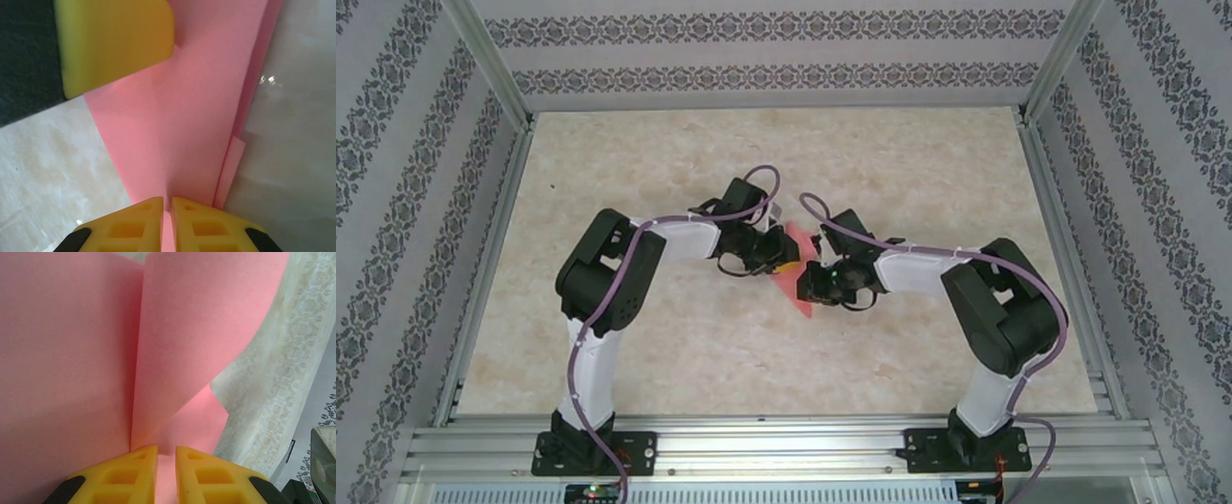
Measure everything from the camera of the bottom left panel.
Input: Nearer to camera: the paper at (73, 357), or point (196, 410)?
Output: The paper at (73, 357).
Input: What's the distance to point (163, 367) from the camera position, in mm?
Output: 72 millimeters.
Input: Tell me if point (207, 308) is nearer to the camera than 40 millimeters. Return a boolean.
Output: False
Input: Which is the far one, point (154, 341) or point (182, 438)?
Output: Point (182, 438).
Input: Could you figure out which of point (277, 438) and point (274, 366) is farther away?
Output: Point (277, 438).
Input: If I drew a straight line from the paper at (73, 357) to point (182, 438), how long would it be, in mm?
Output: 64 millimeters.
